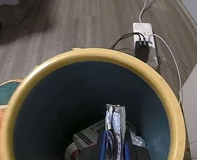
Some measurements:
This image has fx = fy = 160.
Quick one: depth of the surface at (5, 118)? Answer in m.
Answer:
0.212 m
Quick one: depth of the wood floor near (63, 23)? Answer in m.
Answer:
0.726 m
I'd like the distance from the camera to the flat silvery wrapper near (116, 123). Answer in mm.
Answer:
109 mm
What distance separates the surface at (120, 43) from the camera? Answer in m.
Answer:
0.609 m
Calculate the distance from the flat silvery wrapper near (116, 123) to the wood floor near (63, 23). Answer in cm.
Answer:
70.8 cm
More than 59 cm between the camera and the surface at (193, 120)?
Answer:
no
